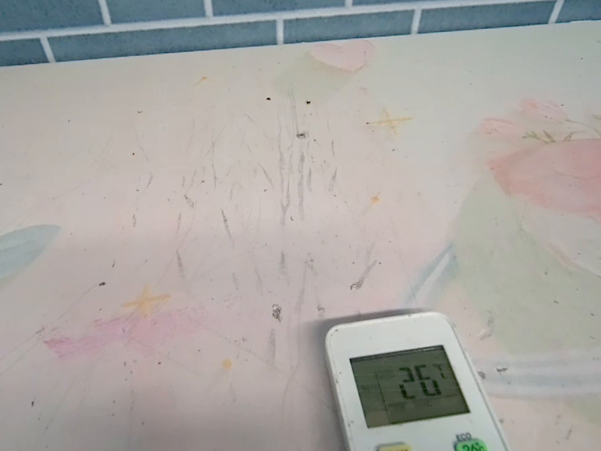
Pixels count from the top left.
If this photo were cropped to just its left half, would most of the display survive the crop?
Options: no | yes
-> no
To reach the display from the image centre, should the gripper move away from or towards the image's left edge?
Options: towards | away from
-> away from
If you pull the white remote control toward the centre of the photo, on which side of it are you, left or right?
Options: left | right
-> left
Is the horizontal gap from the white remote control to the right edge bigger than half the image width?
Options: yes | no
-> no
